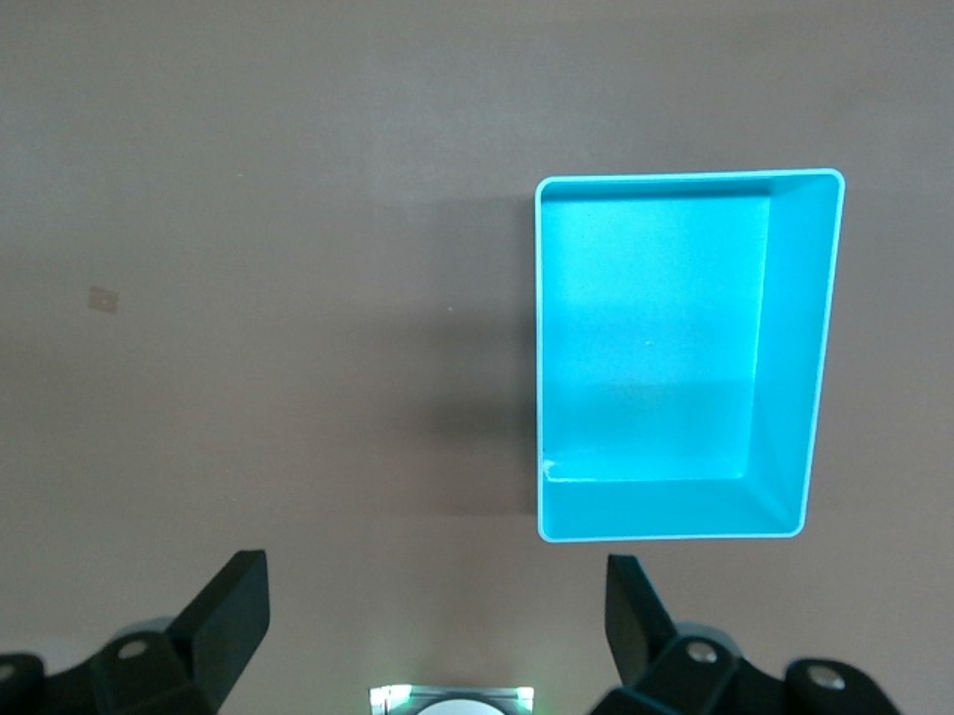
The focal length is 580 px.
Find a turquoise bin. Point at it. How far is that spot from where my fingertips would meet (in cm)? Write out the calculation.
Where the fingertips would meet: at (442, 569), depth ≈ 16.4 cm
Turquoise bin: at (683, 283), depth ≈ 56.5 cm
Forward = object depth - fingertip depth = 56.5 - 16.4 = 40.1 cm
Right of the fingertips ≈ 21.0 cm
Down from the fingertips ≈ -13.5 cm
Total distance = √(forward² + right² + down²) = √(40.1² + 21.0² + (-13.5)²) = 47.2 cm
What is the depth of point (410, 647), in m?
0.68
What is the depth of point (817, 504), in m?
0.62
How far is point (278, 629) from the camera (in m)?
0.67
